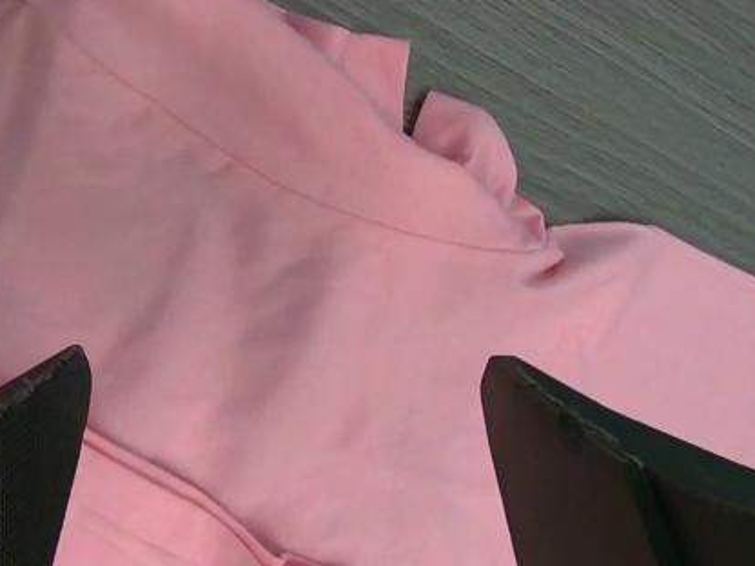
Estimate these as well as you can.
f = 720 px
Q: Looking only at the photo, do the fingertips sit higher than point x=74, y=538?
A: yes
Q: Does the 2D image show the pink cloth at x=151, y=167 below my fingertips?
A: no
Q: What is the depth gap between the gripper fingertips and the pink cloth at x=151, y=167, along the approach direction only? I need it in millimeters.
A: ~89 millimetres
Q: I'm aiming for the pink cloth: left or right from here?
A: left
